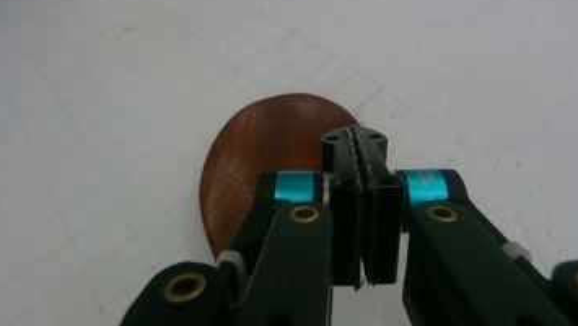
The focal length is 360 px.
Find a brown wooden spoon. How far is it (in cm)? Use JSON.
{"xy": [267, 140], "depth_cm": 16.2}
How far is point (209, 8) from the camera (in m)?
0.267
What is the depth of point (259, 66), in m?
0.219
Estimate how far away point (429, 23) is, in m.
0.224
